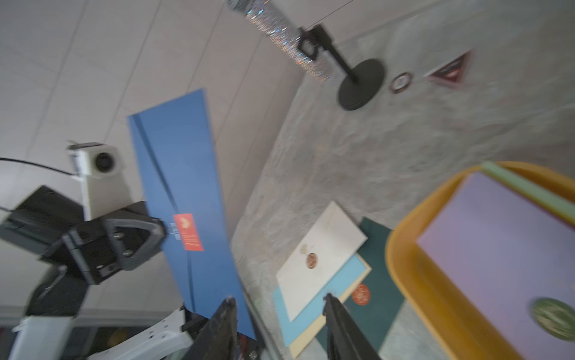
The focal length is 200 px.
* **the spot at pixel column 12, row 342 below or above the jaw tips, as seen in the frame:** Below
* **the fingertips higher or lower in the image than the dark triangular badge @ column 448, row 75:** Lower
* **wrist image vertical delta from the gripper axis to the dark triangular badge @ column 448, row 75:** 99 millimeters up
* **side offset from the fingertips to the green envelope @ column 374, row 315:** 144 millimeters right
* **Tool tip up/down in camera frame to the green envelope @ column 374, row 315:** Down
